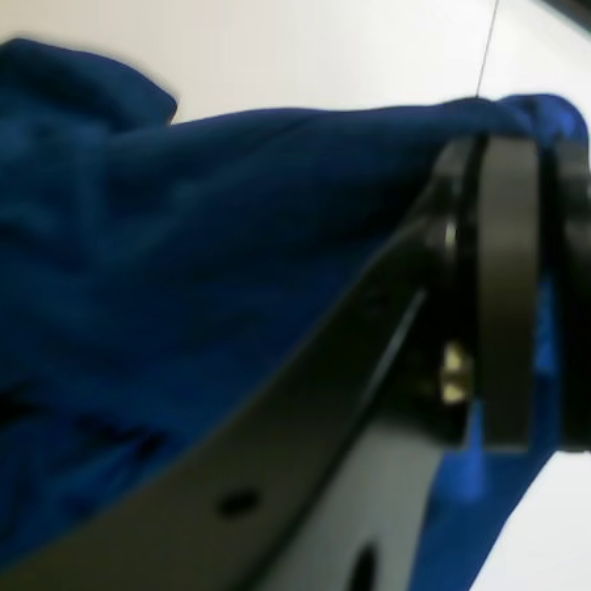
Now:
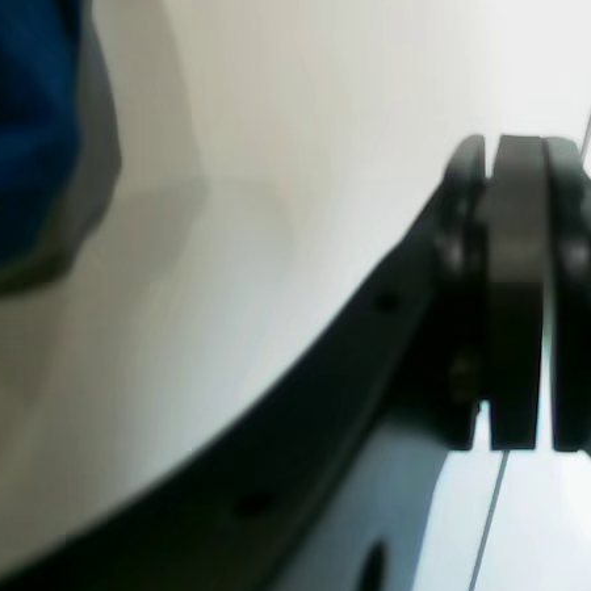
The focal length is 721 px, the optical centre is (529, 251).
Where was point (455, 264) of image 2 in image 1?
on the gripper
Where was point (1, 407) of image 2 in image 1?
out of view
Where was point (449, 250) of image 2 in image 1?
on the gripper
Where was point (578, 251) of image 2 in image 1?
on the gripper
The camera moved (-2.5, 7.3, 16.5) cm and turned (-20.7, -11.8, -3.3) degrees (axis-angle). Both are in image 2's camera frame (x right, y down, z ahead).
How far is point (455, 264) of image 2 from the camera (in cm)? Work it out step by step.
Match in image 1: it moves with the camera, so can't triangulate
Depth ≈ 9.2 cm
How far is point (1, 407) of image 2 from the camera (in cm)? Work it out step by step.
Match in image 1: out of view, so can't triangulate
Depth ≈ 18.0 cm
